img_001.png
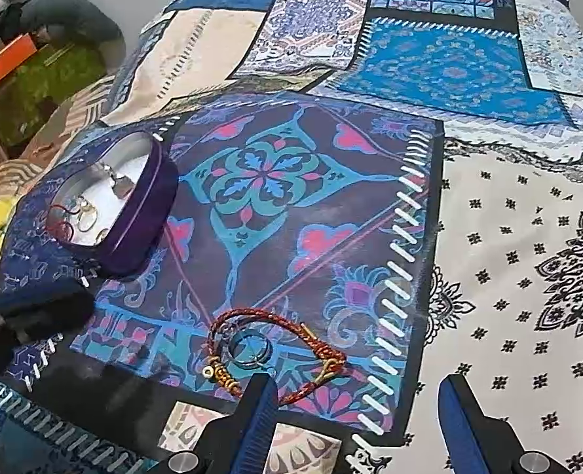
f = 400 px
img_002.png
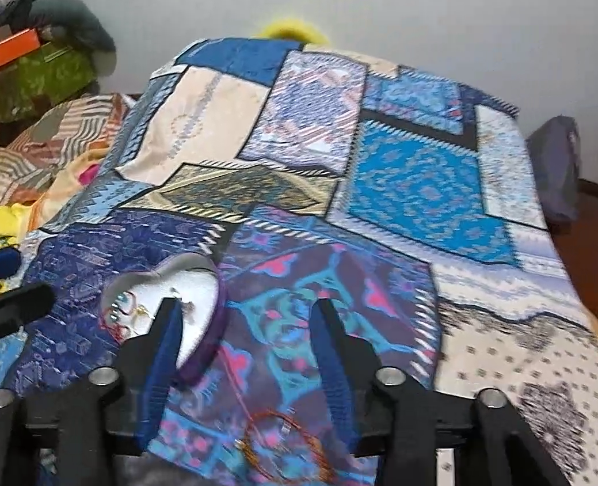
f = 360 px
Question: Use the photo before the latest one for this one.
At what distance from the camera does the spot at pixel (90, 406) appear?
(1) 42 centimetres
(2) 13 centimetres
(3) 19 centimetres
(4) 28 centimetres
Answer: (3)

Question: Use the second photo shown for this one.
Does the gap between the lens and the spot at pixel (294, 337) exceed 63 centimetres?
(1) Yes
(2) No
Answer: (2)

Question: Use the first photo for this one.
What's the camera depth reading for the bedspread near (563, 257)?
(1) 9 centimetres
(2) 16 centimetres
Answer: (2)

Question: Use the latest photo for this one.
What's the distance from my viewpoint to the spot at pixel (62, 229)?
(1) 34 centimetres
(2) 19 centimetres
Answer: (1)

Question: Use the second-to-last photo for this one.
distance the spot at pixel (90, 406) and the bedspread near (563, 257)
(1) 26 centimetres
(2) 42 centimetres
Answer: (1)

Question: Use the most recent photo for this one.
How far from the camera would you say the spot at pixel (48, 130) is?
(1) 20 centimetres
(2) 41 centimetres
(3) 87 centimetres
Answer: (3)

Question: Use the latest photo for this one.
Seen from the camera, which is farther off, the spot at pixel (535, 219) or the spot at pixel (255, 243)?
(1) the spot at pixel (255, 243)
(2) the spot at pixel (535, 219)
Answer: (2)

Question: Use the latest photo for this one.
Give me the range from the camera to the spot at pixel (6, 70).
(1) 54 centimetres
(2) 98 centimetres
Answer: (2)

